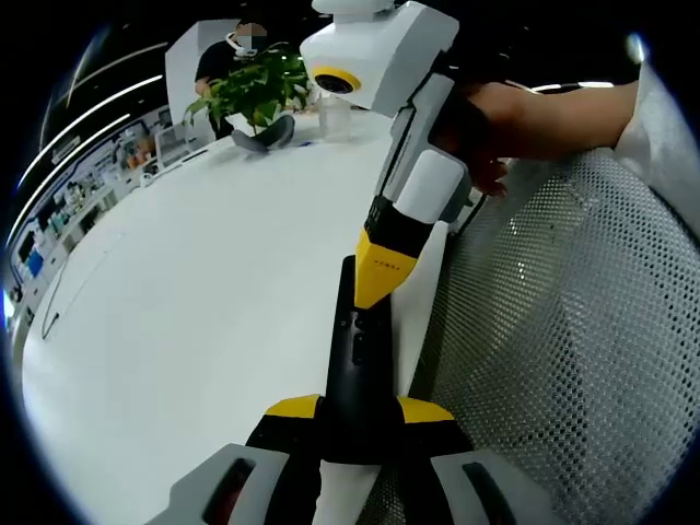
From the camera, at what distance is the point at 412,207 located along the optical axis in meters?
0.104

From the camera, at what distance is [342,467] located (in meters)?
0.097

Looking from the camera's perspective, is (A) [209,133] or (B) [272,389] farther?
(A) [209,133]

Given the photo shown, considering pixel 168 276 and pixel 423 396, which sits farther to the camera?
pixel 168 276

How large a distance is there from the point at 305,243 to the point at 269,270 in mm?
47

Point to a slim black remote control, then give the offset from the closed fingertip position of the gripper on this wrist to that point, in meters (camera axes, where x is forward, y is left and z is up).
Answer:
[356,350], offset (-0.002, 0.001, 0.013)

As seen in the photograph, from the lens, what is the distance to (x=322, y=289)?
18.4 centimetres

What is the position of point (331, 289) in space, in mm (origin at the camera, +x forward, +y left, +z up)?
(184, 24, -6)

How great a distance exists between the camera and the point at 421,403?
0.093m

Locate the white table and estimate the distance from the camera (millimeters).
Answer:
(196, 284), 187 millimeters

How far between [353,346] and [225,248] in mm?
191

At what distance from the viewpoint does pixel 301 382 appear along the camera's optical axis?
0.132 m

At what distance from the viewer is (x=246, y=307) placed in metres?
0.171

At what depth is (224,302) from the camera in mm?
174

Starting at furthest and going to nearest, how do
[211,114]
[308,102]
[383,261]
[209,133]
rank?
[209,133], [308,102], [211,114], [383,261]

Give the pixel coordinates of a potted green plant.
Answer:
(257, 92)

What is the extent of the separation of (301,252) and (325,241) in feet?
0.089

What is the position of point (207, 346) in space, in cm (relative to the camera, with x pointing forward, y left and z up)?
(14.5, 12.0, -4.9)

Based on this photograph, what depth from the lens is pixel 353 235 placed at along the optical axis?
0.231 metres

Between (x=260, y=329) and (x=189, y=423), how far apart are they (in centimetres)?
9.3

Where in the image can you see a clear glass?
(334, 115)
